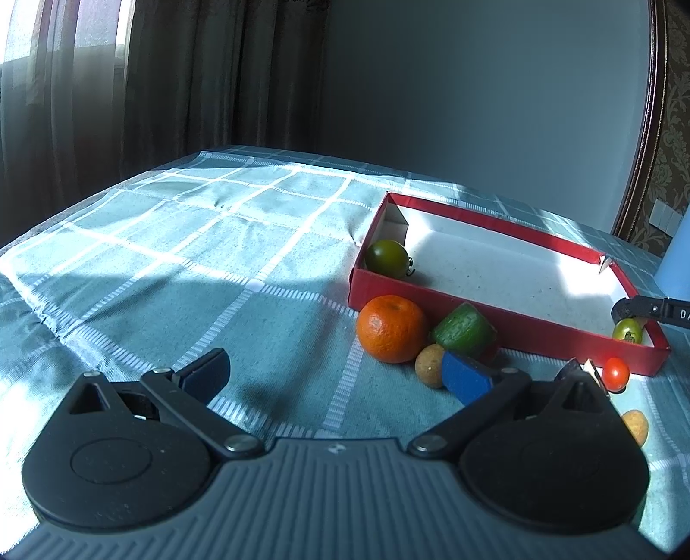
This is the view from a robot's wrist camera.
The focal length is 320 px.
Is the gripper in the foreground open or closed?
Wide open
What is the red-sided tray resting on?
The red-sided tray is resting on a table covered with a blue-green cloth with white lines.
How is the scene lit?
Bright light falls in patches across the table, leaving strong shadows and a dim background.
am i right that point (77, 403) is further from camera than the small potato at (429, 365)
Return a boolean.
False
